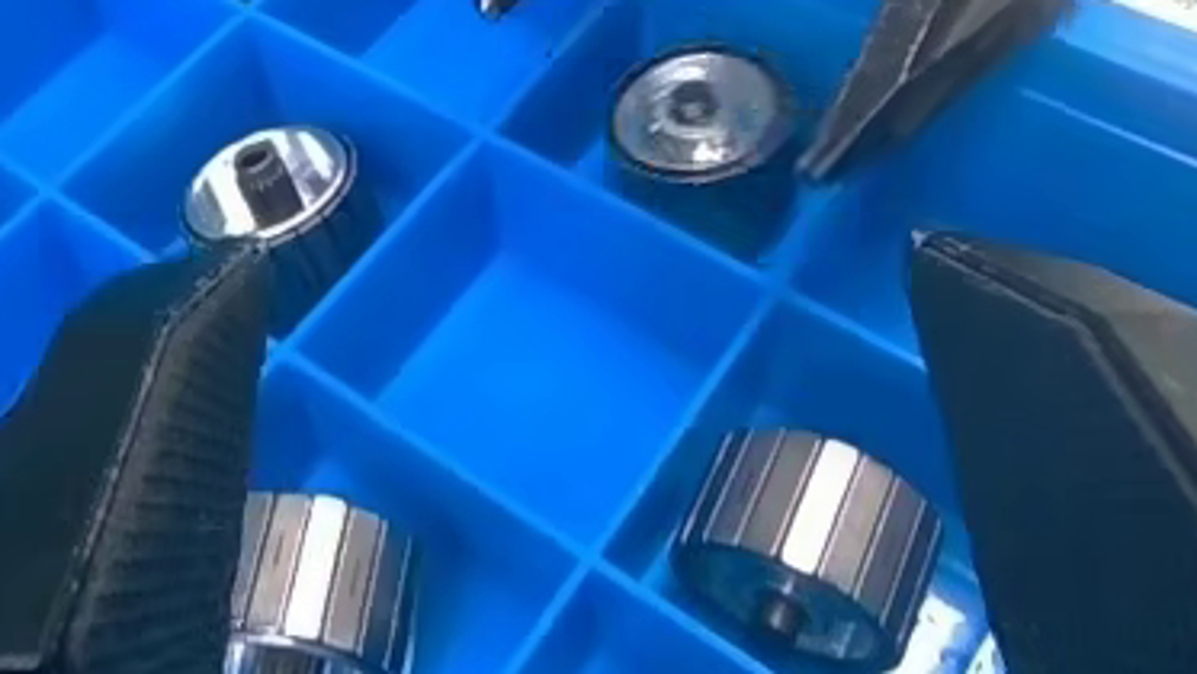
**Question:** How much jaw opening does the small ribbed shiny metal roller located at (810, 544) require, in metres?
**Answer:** Around 0.034 metres, I'd say.

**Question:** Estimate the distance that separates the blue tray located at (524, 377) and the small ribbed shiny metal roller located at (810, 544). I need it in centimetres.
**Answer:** Just about 6.1 centimetres.

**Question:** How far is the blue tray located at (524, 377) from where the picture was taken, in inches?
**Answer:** Maybe 8.6 inches.

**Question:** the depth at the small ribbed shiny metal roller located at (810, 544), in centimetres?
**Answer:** That's 17.3 centimetres.

